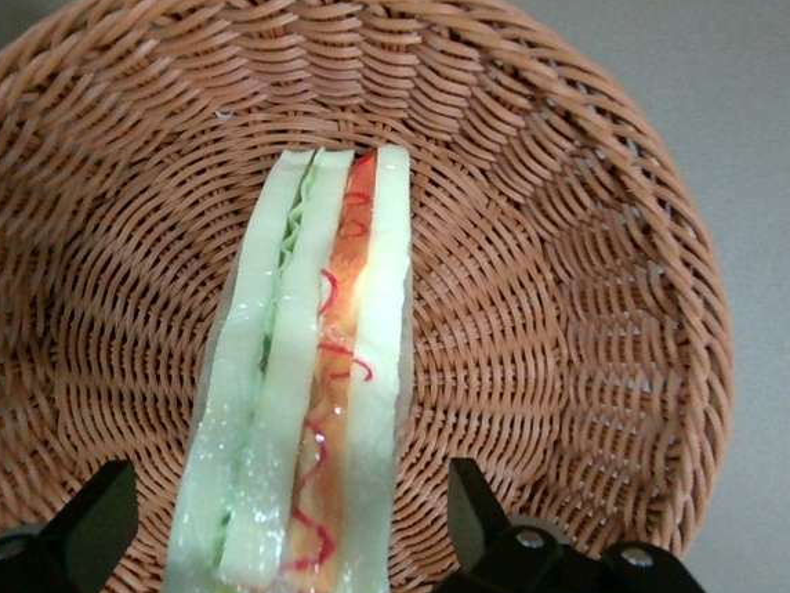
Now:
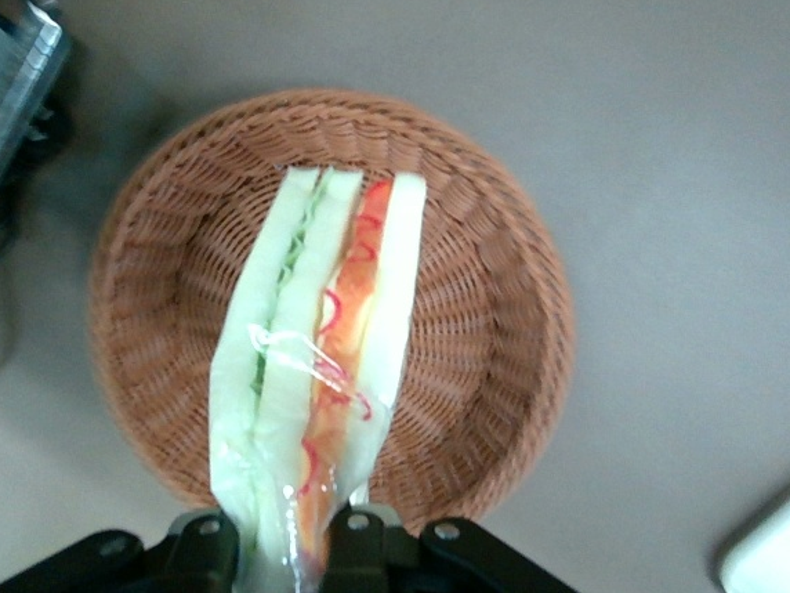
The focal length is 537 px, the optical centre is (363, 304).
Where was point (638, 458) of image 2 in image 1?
[766, 557]
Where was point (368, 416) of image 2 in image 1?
moved
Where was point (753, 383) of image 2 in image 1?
out of view
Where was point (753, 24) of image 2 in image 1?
out of view
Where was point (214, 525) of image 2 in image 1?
on the gripper
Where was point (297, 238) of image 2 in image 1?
moved
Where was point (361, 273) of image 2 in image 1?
moved
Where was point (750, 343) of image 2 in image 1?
out of view
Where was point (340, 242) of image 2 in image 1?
moved
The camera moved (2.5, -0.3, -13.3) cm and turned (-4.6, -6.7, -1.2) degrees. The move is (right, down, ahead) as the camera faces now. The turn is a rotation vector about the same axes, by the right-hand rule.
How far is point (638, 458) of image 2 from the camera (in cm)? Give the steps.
In image 1: (766, 557)
Lens distortion: small
Without the rotation = (766, 557) rotated by (4.6, 6.7, 1.2) degrees = (851, 538)
Disparity in x = 851 − 638 = 213 px
Pixels from centre = 851 − 363 = 488 px
Depth = (focal length × move right − pixels from centre × move ahead) / disparity = (537 × 2.5 − 488 × (-13.3)) / 213 = (1342.5 − (-6490.4)) / 213 = 7832.9 / 213 = 36.8 cm
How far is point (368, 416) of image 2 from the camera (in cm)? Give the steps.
In image 1: it moved, so can't triangulate
Estimated depth ≈ 13.4 cm
